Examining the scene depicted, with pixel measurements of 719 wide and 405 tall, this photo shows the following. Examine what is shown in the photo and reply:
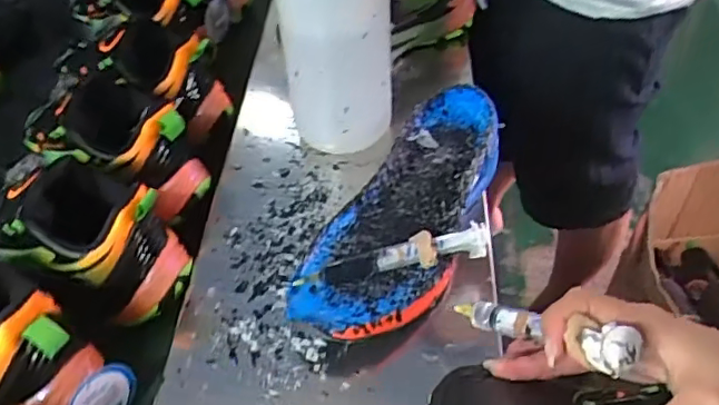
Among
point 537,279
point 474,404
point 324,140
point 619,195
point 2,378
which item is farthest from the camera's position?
point 537,279

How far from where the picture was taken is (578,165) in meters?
0.887

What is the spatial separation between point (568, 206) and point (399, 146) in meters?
0.502

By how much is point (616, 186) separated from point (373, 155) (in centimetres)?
52.0

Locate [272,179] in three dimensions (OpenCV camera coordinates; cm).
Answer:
(-7.9, -2.1, 59.1)

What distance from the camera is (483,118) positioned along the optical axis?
1.906ft

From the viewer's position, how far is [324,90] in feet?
1.847

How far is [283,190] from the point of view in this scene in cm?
58.1

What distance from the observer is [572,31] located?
2.432ft

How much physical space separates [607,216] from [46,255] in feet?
2.705

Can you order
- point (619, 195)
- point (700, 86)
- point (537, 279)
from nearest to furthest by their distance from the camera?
point (619, 195), point (537, 279), point (700, 86)

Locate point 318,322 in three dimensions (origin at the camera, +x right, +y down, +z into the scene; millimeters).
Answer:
(-28, 84, 455)

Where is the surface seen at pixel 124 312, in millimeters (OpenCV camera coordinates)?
(-183, 85, 507)

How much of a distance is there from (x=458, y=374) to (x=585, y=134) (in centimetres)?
57.2

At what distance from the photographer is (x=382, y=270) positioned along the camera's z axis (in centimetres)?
47.5

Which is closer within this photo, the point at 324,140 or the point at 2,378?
the point at 2,378

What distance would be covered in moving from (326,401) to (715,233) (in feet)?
2.748

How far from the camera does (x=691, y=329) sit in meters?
0.350

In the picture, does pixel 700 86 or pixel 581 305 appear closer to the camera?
pixel 581 305

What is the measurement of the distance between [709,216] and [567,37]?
449mm

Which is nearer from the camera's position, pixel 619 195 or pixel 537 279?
pixel 619 195

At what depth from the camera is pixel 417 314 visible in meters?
0.463

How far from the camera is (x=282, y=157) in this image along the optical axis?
0.610 meters
